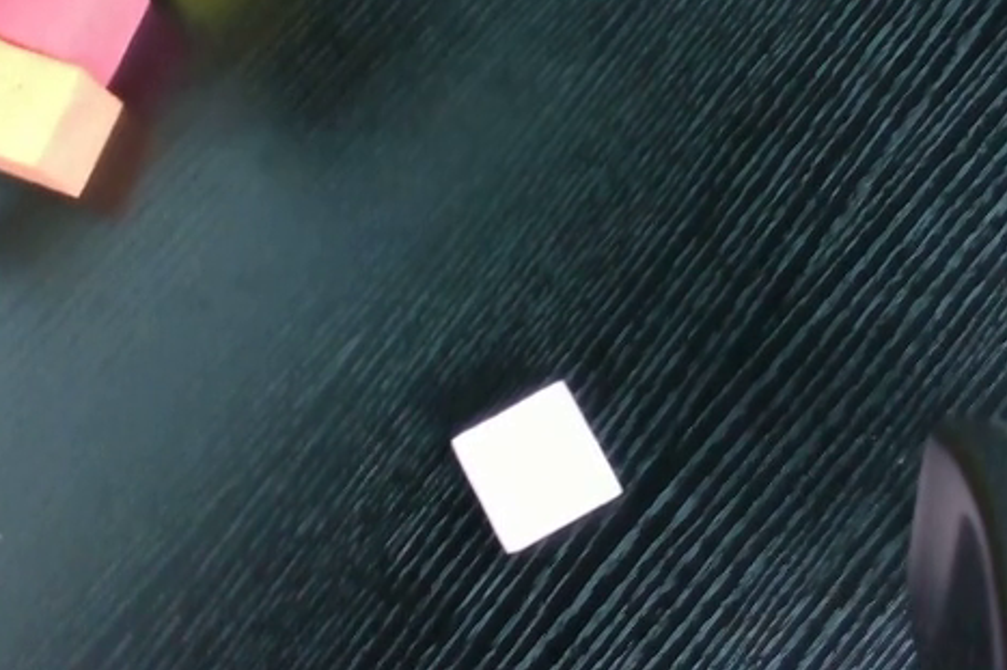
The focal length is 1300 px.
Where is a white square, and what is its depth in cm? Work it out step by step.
Position in the image: (535, 464)
Opposite edges: (477, 499), (595, 435)
Size in pixels = √((595 − 477)² + (499 − 435)²) = 134 px
True size ≈ 3.9 cm
Depth = focal length × true size / size in pixels = 1300 × 3.9 / 134 = 37.8 cm
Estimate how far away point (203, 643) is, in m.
0.381
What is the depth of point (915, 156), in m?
0.404
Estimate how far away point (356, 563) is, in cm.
38.4
